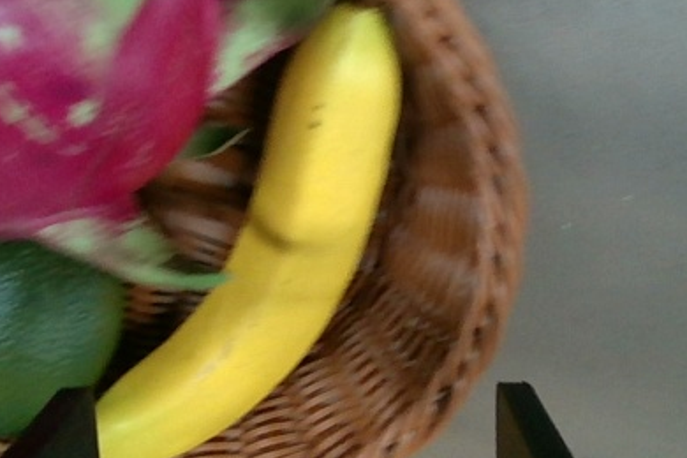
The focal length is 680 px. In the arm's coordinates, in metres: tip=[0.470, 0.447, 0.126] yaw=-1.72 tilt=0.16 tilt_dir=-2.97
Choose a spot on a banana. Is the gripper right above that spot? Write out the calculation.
Banana: at (295, 254)
Where the gripper would land: (297, 272)
Offset right in the image ≈ 0.000 m
Offset up in the image ≈ 0.007 m
Image right, in the arm's axes = (cos(yaw), sin(yaw)) = (cos(-1.72), sin(-1.72)) = (-0.149, -0.989)
Image up, in the arm's axes = (-sin(yaw), cos(yaw)) = (0.989, -0.149)
Move = offset right × image right + offset up × image up = 0.000 × (-0.149, -0.989) + 0.007 × (0.989, -0.149) = (0.007, -0.001) m
New position = tip + move = (0.470, 0.447) + (0.007, -0.001) = (0.477, 0.446) m
Length of the move = √(0.007² + (-0.001)²) = 0.007 m
Lined up (within 0.02 m)? 0.007 < 0.02, so yes
